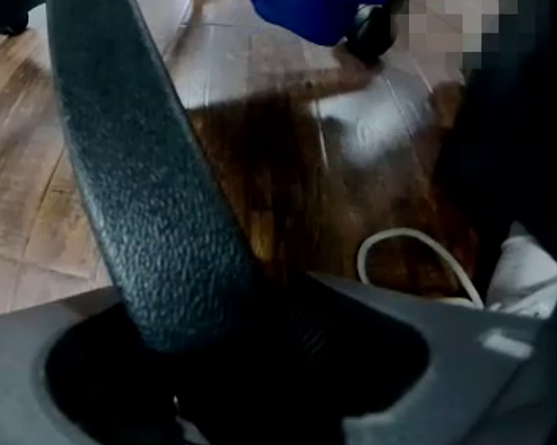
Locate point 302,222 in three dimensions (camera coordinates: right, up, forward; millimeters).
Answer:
(17, 0, 174)

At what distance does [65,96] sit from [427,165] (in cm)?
26.7

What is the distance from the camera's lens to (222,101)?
0.640 feet

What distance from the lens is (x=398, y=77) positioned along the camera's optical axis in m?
0.256

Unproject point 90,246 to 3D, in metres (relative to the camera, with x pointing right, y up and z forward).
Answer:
(-0.129, -0.023, 0.139)

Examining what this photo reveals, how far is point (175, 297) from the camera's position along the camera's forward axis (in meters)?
0.065

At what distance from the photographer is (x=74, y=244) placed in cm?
13.6

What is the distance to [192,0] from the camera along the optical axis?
0.254 metres

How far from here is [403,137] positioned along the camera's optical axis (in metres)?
0.220

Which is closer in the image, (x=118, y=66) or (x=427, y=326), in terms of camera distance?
(x=118, y=66)

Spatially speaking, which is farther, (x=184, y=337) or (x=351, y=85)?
(x=351, y=85)

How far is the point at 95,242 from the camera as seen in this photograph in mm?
140

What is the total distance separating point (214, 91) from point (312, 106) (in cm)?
9.7

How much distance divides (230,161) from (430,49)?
39.9 centimetres

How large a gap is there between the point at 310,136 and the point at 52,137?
24.3cm

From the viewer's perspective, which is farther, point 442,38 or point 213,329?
point 442,38

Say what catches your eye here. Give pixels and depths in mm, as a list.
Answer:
- chair leg (128,143): 50 mm

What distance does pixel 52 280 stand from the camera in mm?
125
